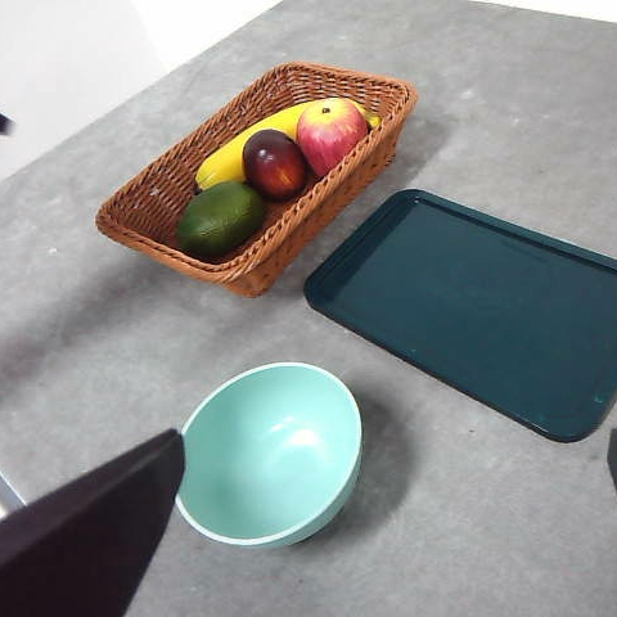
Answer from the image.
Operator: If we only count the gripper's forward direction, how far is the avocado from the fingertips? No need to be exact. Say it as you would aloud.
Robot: Four hundred nine millimetres
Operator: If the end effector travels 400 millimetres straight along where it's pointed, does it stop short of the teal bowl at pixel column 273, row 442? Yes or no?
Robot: No
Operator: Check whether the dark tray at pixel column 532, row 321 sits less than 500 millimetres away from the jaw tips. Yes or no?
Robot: Yes
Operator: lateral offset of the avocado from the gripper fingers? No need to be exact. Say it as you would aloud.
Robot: Left by one hundred fifty-one millimetres
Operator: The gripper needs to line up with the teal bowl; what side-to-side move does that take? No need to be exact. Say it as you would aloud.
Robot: Left by eighty-seven millimetres
